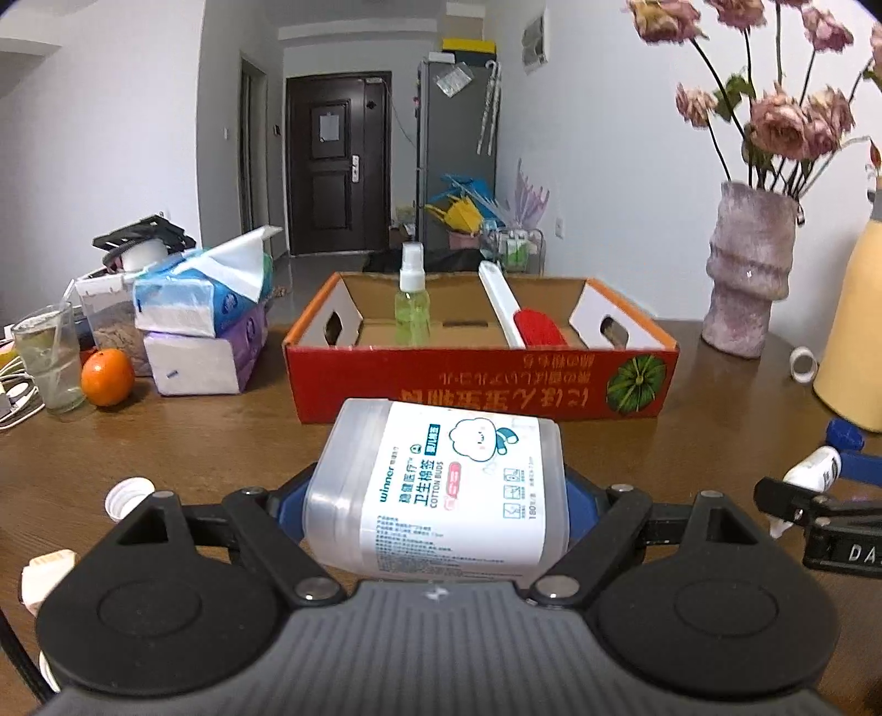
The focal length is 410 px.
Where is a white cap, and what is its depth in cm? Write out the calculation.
Pixel: (412, 279)
Edge pixels: (412, 241), (412, 292)
Apparent size = 292 - 241 = 51 px
Actual size ≈ 4.5 cm
Depth = focal length · actual size / apparent size = 410 · 4.5 / 51 = 36.2 cm
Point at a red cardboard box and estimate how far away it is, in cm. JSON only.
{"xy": [341, 351], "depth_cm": 29.7}
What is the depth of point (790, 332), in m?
0.600
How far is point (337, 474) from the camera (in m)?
0.118
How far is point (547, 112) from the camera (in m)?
1.712
